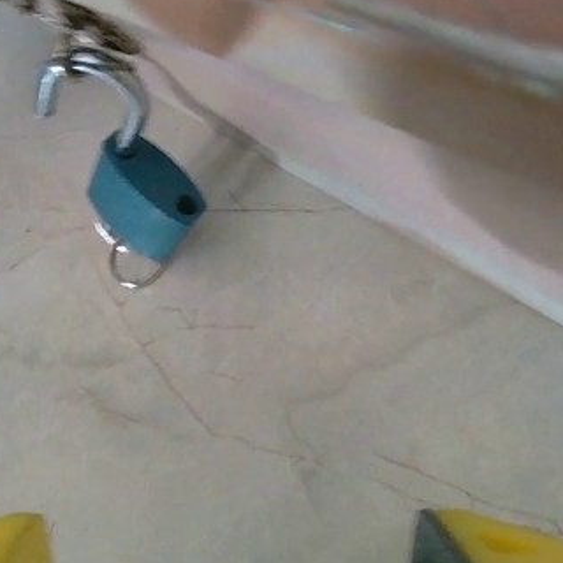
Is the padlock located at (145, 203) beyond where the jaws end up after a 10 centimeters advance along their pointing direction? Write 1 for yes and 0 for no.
0
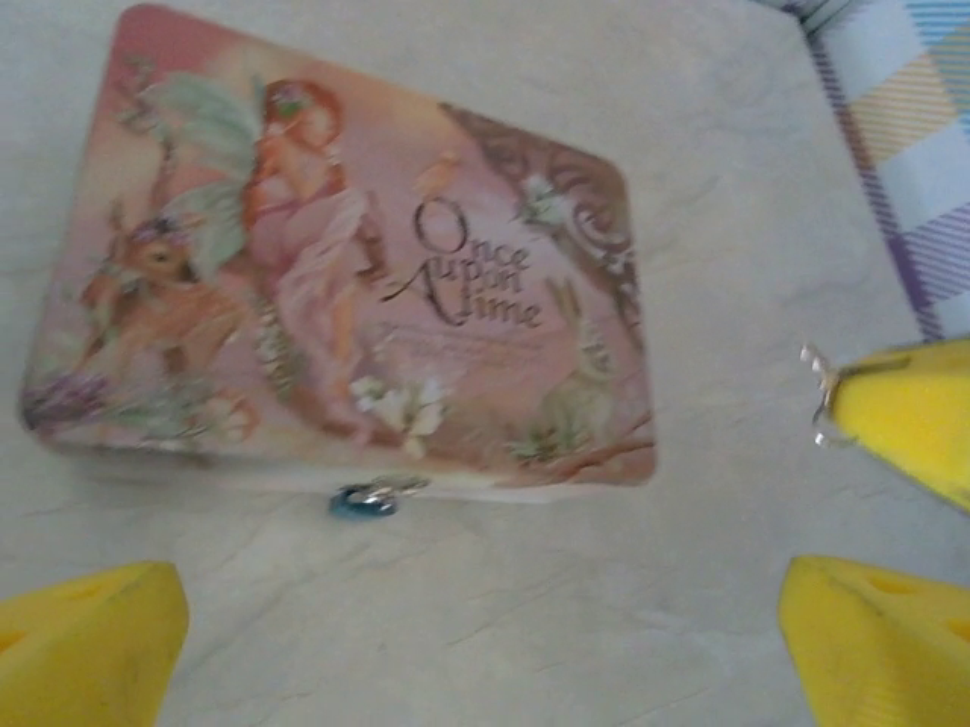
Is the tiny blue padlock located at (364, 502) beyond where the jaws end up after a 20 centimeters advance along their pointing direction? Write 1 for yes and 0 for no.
0
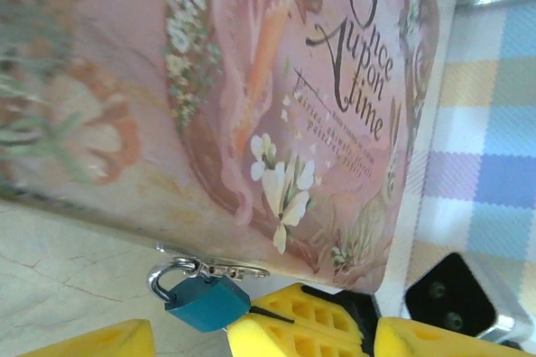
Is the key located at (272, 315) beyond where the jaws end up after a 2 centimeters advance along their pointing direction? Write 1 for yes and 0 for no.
1
